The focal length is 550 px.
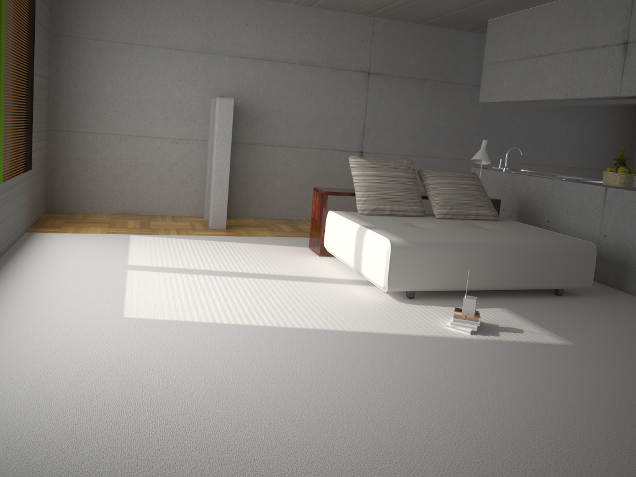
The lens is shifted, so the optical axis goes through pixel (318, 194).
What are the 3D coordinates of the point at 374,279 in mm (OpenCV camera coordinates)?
(483, 724, 4665)

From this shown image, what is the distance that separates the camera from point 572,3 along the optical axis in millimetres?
6372

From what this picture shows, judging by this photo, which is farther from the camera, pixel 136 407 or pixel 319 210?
pixel 319 210

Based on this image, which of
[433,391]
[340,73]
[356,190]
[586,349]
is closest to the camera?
[433,391]

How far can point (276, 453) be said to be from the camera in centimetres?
228

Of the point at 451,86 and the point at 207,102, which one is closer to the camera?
the point at 207,102

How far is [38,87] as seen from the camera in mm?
6398

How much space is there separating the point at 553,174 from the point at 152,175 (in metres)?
5.57

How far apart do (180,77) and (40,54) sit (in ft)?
5.83

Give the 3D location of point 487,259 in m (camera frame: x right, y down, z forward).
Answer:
(1.47, 0.57, 4.75)

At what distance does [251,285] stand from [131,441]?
2.41 m

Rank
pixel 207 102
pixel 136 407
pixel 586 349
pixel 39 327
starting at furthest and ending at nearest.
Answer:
pixel 207 102, pixel 586 349, pixel 39 327, pixel 136 407

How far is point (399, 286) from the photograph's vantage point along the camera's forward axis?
14.8 ft

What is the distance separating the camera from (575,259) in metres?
5.04

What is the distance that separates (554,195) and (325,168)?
3320mm

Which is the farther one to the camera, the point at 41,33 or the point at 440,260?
the point at 41,33

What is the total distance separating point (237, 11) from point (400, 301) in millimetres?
5006

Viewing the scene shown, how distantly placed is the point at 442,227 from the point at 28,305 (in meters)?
3.62

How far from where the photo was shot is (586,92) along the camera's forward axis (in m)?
6.13

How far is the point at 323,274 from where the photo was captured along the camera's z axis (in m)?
5.23

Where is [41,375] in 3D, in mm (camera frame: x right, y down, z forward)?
(-1403, 919, 2791)

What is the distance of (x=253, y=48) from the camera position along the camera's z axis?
25.7 ft

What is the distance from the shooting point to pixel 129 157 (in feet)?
24.7
